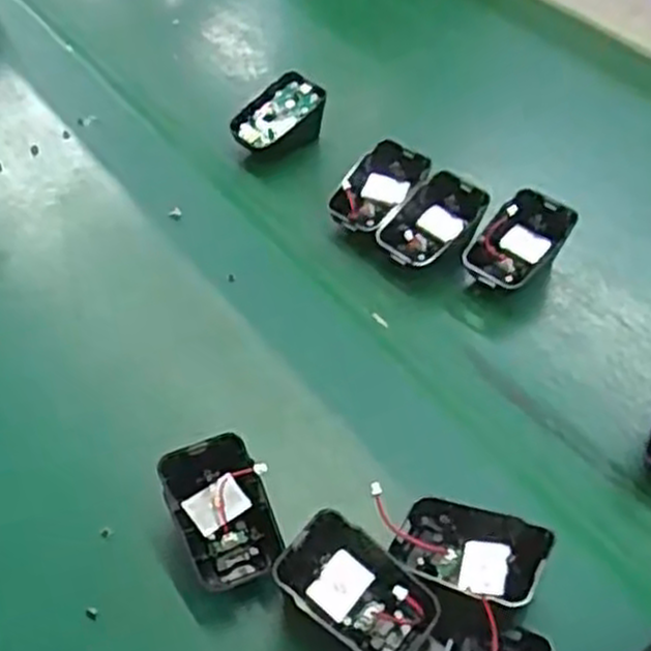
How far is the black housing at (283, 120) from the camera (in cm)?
59.9
